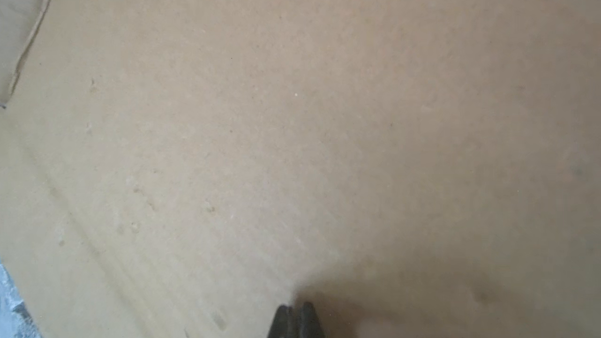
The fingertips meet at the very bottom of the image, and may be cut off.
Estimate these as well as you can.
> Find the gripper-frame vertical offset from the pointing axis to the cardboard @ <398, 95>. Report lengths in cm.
6 centimetres up.
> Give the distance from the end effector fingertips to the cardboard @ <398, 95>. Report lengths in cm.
7 centimetres.
